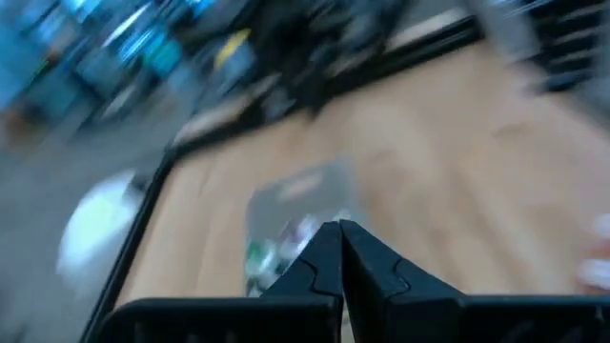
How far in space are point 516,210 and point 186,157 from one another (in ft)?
2.171

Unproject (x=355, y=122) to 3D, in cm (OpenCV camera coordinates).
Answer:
(8.7, -9.7, 56.9)

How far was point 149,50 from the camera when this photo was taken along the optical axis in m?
3.808

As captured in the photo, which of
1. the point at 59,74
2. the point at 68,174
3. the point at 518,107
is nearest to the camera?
the point at 518,107

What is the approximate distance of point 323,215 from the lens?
0.427m

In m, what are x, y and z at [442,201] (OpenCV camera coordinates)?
(0.167, 0.033, 0.381)

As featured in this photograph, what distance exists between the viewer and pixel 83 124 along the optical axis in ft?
13.818

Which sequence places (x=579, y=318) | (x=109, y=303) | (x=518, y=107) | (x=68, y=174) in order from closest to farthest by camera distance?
1. (x=579, y=318)
2. (x=518, y=107)
3. (x=109, y=303)
4. (x=68, y=174)

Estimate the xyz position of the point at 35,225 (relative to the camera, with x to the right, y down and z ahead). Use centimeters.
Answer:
(-241.2, 44.5, 271.1)

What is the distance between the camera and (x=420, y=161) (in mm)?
440

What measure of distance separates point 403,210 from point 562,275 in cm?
16.7

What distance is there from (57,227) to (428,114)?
10.047 feet

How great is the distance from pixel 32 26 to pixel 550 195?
4.915 m

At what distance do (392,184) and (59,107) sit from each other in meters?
5.013

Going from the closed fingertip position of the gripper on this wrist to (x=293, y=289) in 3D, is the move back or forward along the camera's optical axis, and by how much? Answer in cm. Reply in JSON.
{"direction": "back", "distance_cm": 4.8}

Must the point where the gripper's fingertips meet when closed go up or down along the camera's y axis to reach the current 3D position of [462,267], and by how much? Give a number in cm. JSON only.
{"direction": "down", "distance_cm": 7.6}

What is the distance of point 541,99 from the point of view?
0.430 m

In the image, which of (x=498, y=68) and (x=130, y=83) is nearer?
(x=498, y=68)

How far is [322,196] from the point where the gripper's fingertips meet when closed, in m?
0.313

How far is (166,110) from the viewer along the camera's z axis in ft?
11.017

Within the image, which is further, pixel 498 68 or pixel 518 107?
pixel 498 68

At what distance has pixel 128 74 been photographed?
12.866 feet

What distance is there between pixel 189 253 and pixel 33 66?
4.678 metres

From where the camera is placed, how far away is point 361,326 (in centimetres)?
7.9

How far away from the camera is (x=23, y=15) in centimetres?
340.6

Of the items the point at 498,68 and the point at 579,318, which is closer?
the point at 579,318

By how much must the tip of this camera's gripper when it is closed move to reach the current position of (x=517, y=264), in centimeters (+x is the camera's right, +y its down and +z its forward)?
(19.4, 6.8, 18.9)
